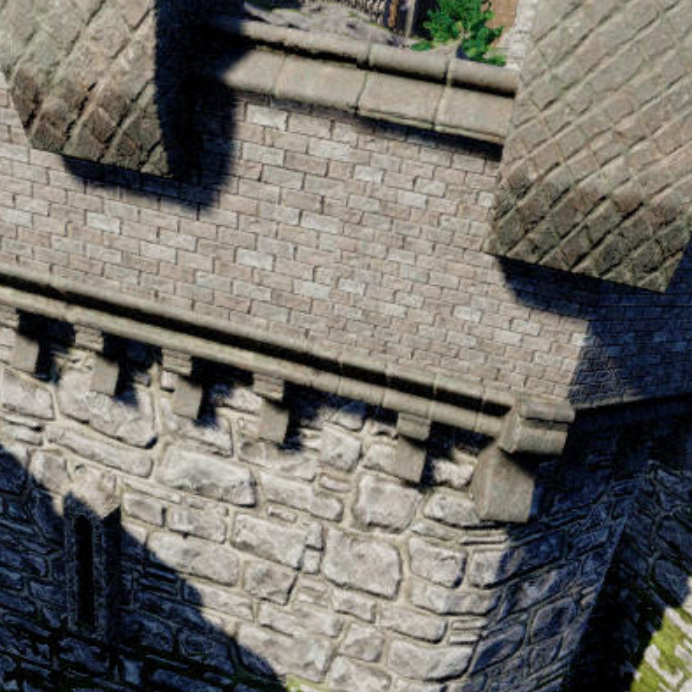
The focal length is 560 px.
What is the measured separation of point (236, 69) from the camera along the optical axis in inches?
185

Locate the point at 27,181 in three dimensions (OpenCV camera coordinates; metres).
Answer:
(-2.91, -1.53, 5.76)

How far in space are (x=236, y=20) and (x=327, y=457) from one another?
417 centimetres

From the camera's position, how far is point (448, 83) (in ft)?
14.0

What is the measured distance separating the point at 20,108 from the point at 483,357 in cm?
436

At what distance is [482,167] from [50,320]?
5136mm

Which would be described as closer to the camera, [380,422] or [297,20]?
[380,422]

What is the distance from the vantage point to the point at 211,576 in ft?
24.0

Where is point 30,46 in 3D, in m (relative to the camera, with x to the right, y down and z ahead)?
(-2.35, -2.28, 4.71)

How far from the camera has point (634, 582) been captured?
11197 mm

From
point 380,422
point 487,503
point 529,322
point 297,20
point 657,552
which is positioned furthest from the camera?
point 297,20

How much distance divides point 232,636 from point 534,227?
6521mm

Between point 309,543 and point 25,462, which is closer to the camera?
point 309,543

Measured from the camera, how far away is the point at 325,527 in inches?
257

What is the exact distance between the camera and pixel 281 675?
24.6ft

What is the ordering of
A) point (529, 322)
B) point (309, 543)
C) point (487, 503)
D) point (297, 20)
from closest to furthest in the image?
1. point (529, 322)
2. point (487, 503)
3. point (309, 543)
4. point (297, 20)

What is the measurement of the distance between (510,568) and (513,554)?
0.70 ft

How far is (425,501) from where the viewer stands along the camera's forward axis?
599 cm

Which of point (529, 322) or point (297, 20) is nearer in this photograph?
point (529, 322)

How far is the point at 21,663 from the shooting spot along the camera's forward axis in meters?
9.08

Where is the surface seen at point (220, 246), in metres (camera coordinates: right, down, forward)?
(-1.09, -0.89, 5.29)

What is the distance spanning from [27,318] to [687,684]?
42.1 ft

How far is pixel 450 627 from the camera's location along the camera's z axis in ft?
21.2
